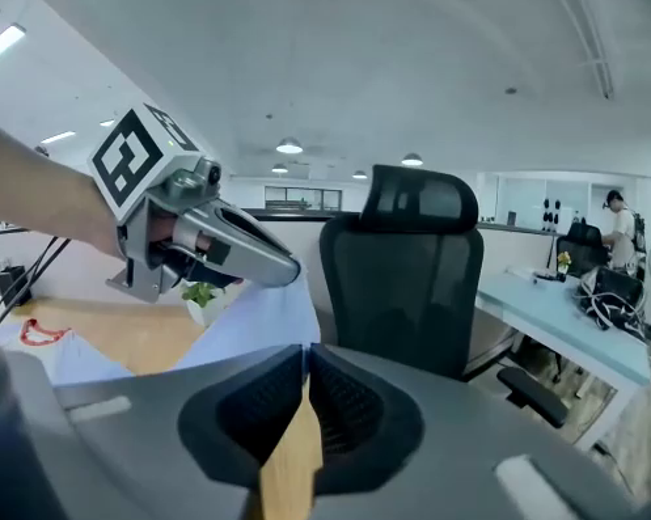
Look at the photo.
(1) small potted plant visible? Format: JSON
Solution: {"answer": true}
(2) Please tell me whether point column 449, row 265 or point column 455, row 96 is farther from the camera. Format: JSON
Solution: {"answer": "point column 455, row 96"}
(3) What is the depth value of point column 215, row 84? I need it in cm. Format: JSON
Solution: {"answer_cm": 229.1}
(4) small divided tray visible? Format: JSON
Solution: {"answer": false}
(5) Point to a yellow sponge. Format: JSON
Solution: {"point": null}
